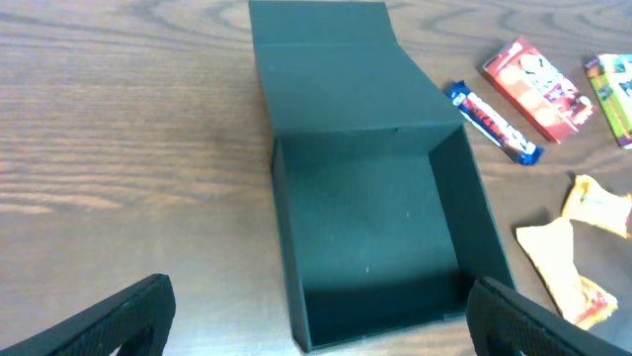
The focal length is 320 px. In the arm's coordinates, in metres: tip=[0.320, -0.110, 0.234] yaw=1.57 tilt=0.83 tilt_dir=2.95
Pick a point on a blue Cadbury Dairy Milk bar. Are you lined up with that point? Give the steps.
Blue Cadbury Dairy Milk bar: pixel (481, 115)
Going straight down, the gripper lands at: (269, 294)
Error right in the image ≈ 0.257 m
Error up in the image ≈ 0.218 m
Image right, in the arm's axes = (cos(yaw), sin(yaw)) = (cos(1.57), sin(1.57)) = (0.001, 1.000)
Image up, in the arm's axes = (-sin(yaw), cos(yaw)) = (-1.000, 0.001)
Move = error right × image right + error up × image up = 0.257 × (0.001, 1.000) + 0.218 × (-1.000, 0.001) = (-0.218, 0.257) m
Target = tip + move = (0.320, -0.110) + (-0.218, 0.257) = (0.102, 0.147) m
Length of the move = √((-0.218)² + 0.257²) = 0.337 m
Lined up (within 0.02 m)? 0.337 ≥ 0.02, so no
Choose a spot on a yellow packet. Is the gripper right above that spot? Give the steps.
Yellow packet: pixel (585, 302)
Going straight down, the gripper lands at: (269, 294)
Error right in the image ≈ 0.352 m
Error up in the image ≈ -0.007 m
Image right, in the arm's axes = (cos(yaw), sin(yaw)) = (cos(1.57), sin(1.57)) = (0.001, 1.000)
Image up, in the arm's axes = (-sin(yaw), cos(yaw)) = (-1.000, 0.001)
Move = error right × image right + error up × image up = 0.352 × (0.001, 1.000) + (-0.007) × (-1.000, 0.001) = (0.007, 0.352) m
Target = tip + move = (0.320, -0.110) + (0.007, 0.352) = (0.327, 0.242) m
Length of the move = √(0.007² + 0.352²) = 0.352 m
Lined up (within 0.02 m)? 0.352 ≥ 0.02, so no
